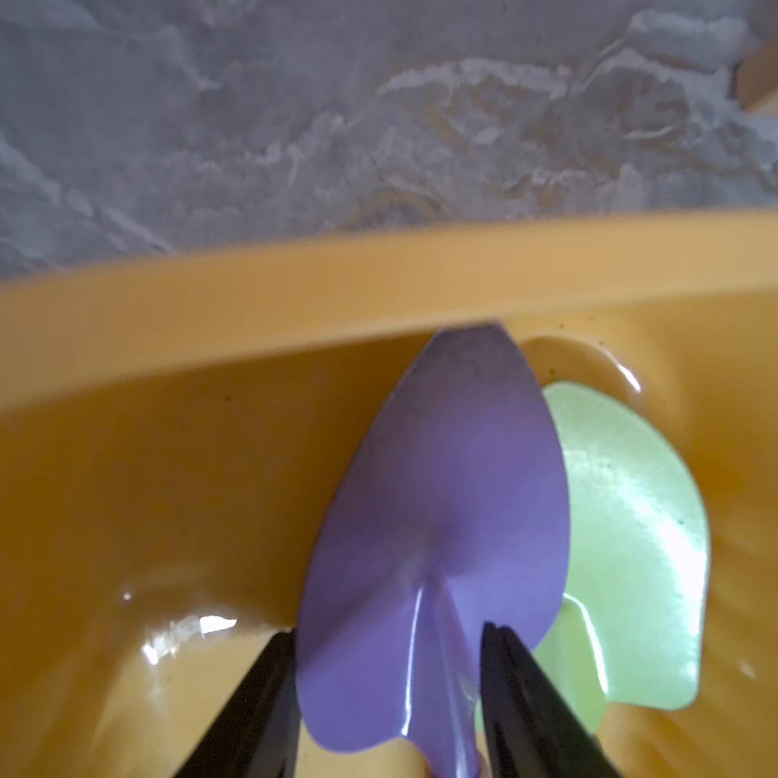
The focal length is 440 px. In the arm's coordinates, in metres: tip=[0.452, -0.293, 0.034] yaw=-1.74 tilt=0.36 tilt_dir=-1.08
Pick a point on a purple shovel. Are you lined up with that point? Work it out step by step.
Purple shovel: at (439, 552)
Going straight down, the gripper lands at: (392, 644)
Gap right in the image ≈ 0.009 m
Gap up in the image ≈ 0.022 m
Image right, in the arm's axes = (cos(yaw), sin(yaw)) = (cos(-1.74), sin(-1.74)) = (-0.168, -0.986)
Image up, in the arm's axes = (-sin(yaw), cos(yaw)) = (0.986, -0.168)
Move = gap right × image right + gap up × image up = 0.009 × (-0.168, -0.986) + 0.022 × (0.986, -0.168) = (0.020, -0.013) m
Target = tip + move = (0.452, -0.293) + (0.020, -0.013) = (0.472, -0.306) m
Length of the move = √(0.020² + (-0.013)²) = 0.024 m
Lined up (within 0.02 m)? 0.024 ≥ 0.02, so no
